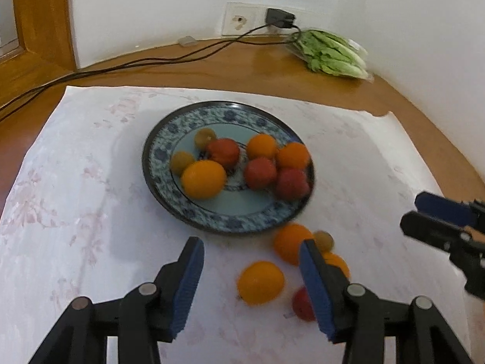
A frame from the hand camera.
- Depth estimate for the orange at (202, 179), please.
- 19.4 cm
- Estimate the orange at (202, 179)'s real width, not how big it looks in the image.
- 3.8 cm
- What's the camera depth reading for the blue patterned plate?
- 21.6 cm
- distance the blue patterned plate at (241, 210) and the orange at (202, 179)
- 4.8 cm
